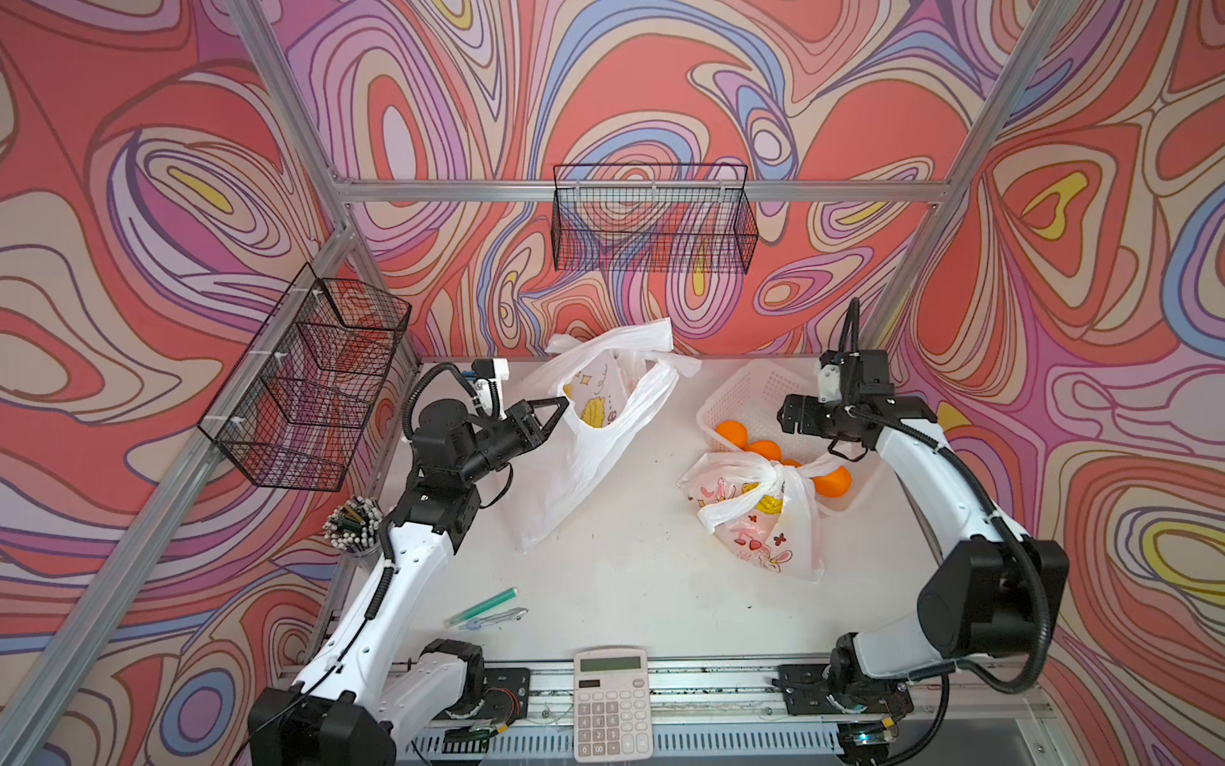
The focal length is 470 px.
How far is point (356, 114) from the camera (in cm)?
81.8
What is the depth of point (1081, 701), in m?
0.684
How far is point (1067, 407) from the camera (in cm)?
68.8
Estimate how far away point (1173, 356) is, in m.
0.563
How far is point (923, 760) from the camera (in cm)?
69.4
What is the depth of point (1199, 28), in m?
0.534
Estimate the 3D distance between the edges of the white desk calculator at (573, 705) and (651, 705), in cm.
11.9
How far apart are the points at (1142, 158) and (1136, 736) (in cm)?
74.4
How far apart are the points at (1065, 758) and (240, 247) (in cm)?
145.6
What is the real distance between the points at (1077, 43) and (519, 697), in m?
1.294
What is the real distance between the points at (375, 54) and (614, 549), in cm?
94.4
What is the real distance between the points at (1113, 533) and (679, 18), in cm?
97.8
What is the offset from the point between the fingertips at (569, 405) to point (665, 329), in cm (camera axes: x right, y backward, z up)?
15.1, -5.0, 12.2
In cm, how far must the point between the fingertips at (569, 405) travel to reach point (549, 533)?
25.9
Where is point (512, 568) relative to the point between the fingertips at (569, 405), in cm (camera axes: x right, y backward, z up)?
-11.1, -10.7, -28.5
